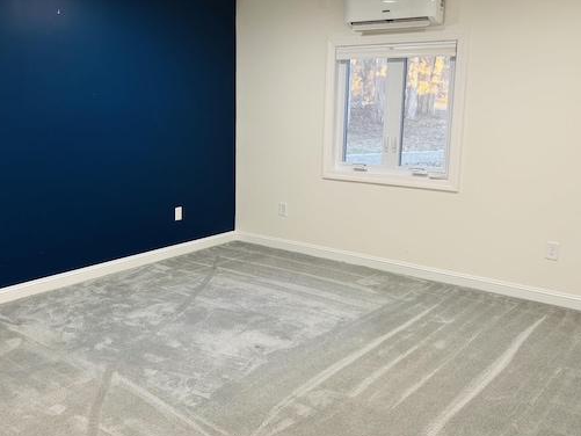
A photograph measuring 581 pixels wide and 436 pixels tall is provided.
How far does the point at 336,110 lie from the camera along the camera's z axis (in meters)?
4.64

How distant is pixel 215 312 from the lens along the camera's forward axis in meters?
3.52

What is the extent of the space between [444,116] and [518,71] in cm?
63

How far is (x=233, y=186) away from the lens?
17.4ft

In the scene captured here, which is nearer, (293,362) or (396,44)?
(293,362)

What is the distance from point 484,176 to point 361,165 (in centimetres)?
103

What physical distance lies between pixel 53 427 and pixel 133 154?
8.12ft

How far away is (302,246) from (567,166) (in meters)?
2.21

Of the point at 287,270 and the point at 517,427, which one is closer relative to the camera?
the point at 517,427

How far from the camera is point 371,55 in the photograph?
4.34 m

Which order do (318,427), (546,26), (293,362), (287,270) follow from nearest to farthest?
(318,427) → (293,362) → (546,26) → (287,270)

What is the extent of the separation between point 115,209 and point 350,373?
2336mm

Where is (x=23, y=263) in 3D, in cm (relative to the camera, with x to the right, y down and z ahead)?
(-178, 31, 367)

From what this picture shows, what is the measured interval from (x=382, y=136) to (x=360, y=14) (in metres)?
0.97

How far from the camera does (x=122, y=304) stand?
361 cm

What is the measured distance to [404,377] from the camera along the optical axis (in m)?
2.75

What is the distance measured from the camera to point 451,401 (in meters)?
2.53

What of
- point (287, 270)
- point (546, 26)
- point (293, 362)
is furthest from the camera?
point (287, 270)

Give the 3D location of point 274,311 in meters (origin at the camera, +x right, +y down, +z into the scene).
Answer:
(-0.10, 0.59, 3.57)

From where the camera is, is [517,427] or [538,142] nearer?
[517,427]

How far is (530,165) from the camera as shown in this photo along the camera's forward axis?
3796mm

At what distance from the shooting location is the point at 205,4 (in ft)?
15.3

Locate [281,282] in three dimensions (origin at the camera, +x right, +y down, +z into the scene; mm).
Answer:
(-70, 475, 4157)
